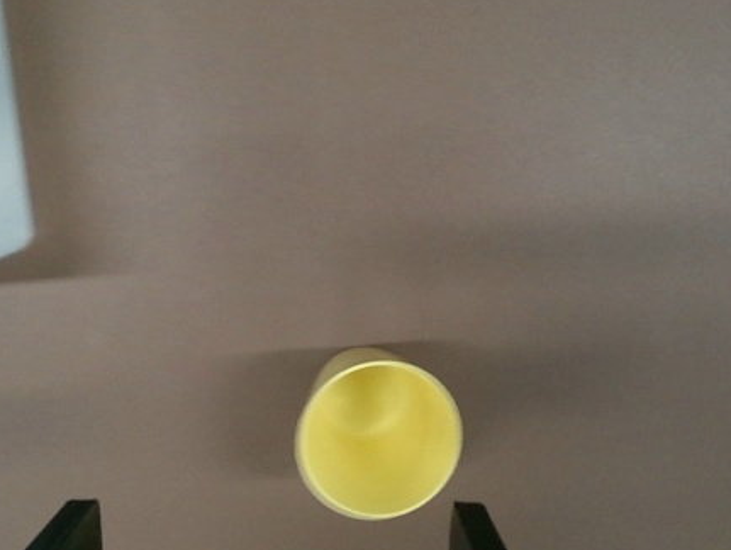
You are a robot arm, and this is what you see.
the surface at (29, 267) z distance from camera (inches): 14.3
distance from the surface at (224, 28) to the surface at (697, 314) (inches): 12.6
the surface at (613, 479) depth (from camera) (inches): 16.1
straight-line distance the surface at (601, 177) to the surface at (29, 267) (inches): 13.1
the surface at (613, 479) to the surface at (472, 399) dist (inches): 4.0
